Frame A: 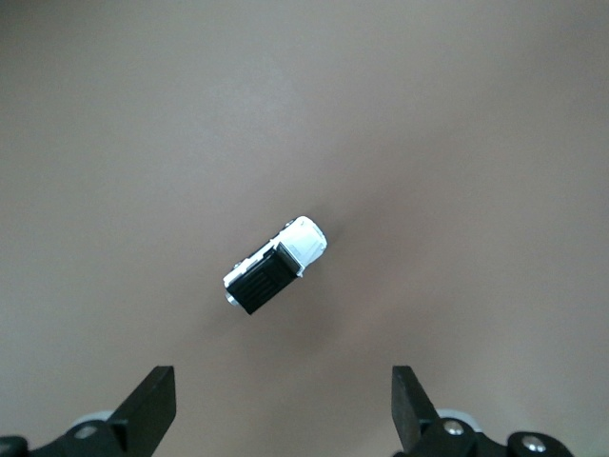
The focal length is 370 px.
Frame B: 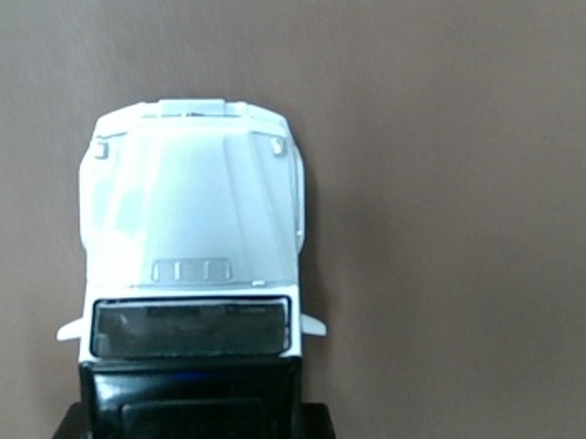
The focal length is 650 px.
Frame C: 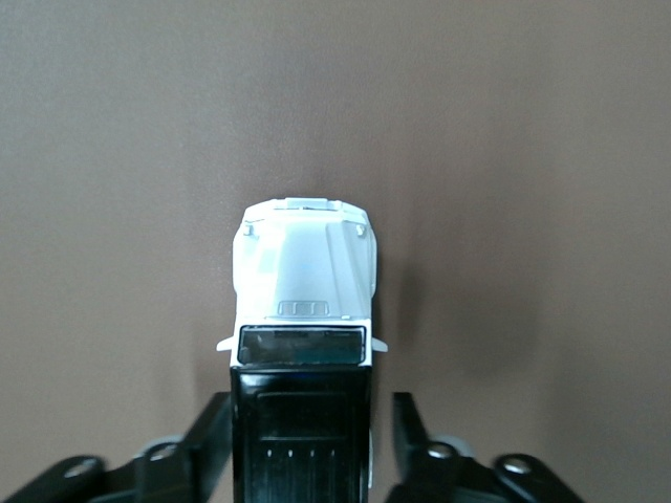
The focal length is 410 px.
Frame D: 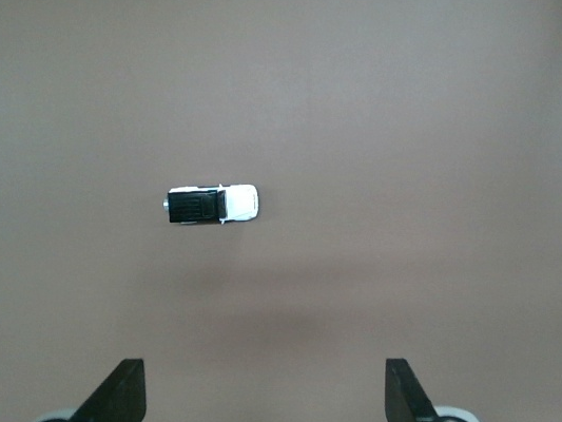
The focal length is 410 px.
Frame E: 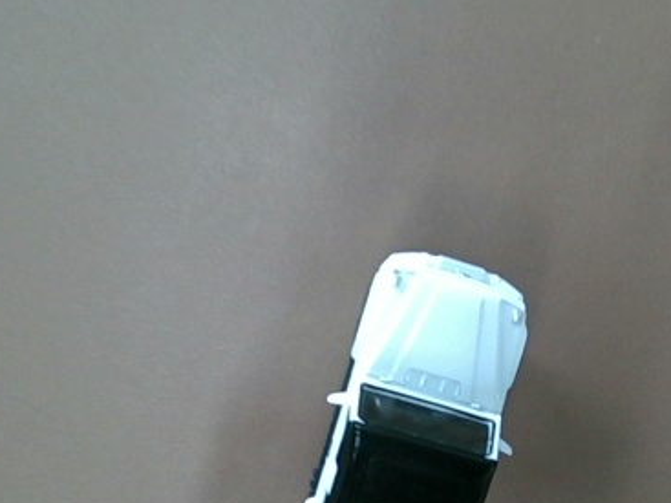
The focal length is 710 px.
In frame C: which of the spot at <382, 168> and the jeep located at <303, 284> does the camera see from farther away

The spot at <382, 168> is the farther one.

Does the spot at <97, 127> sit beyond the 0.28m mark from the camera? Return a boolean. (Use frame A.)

true

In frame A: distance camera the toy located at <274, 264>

The depth is 0.409m.

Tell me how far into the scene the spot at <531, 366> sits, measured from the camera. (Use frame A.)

Around 0.518m.

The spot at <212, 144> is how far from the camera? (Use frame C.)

0.162m.

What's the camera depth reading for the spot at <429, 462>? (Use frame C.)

That's 0.108m.

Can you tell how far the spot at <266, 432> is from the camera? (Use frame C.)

Roughly 0.123m.

